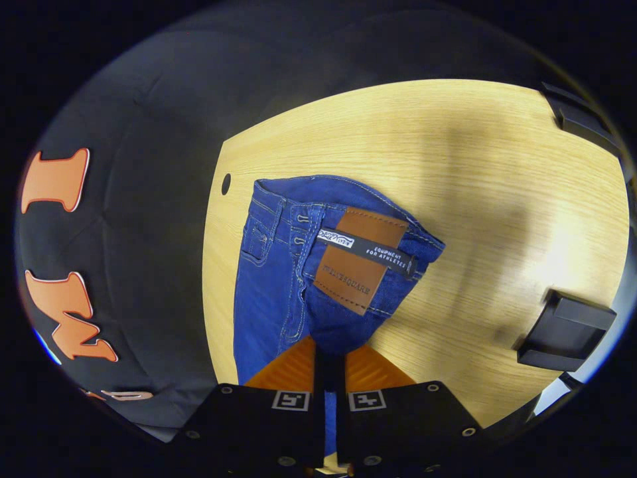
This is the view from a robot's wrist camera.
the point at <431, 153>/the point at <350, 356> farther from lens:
The point at <431, 153>
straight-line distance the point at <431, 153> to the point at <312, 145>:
15.6 cm
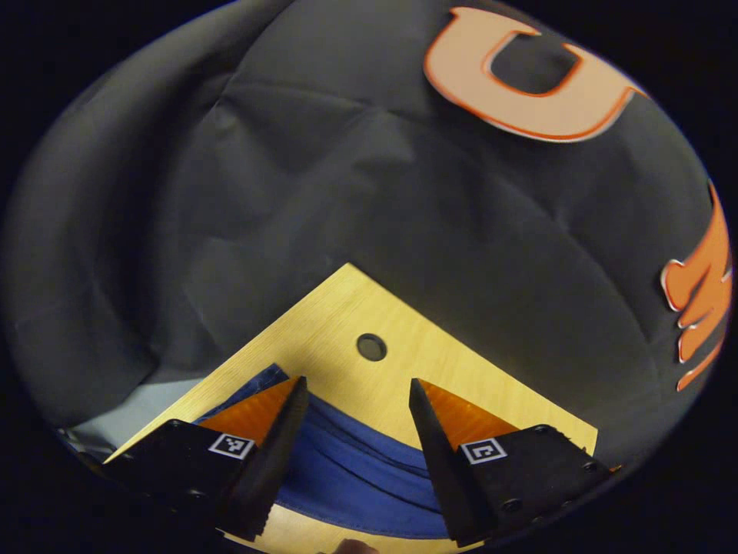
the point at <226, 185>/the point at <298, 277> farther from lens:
The point at <298, 277>
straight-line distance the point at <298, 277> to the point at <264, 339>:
27.1 cm
